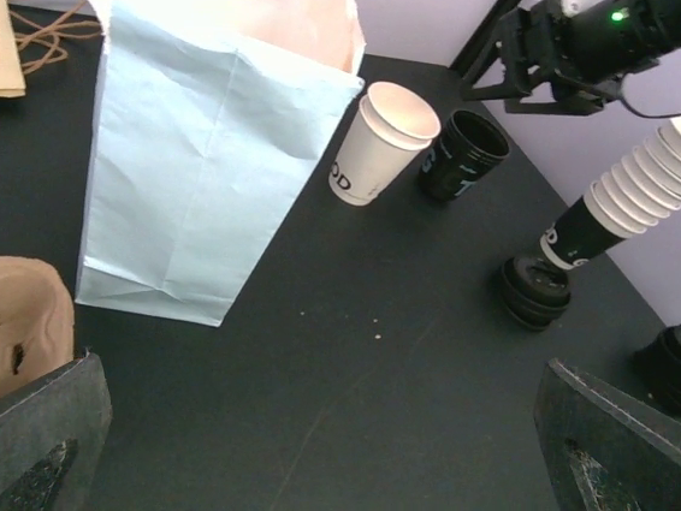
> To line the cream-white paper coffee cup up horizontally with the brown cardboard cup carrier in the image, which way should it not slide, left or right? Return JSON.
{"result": "right"}
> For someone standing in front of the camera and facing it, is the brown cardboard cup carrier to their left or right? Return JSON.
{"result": "right"}
